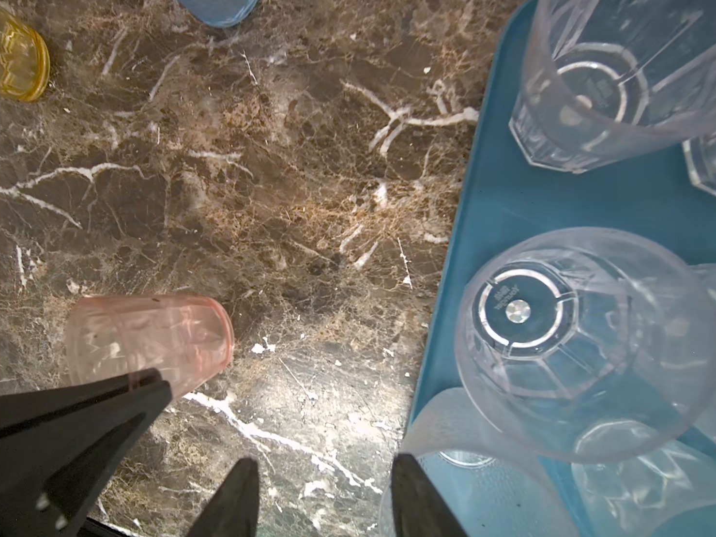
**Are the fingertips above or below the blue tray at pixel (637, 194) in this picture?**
below

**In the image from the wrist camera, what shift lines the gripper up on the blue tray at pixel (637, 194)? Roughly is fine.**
17 centimeters to the right, 5 centimeters up

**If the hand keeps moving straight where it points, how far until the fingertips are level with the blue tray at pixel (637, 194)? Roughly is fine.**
12 centimeters

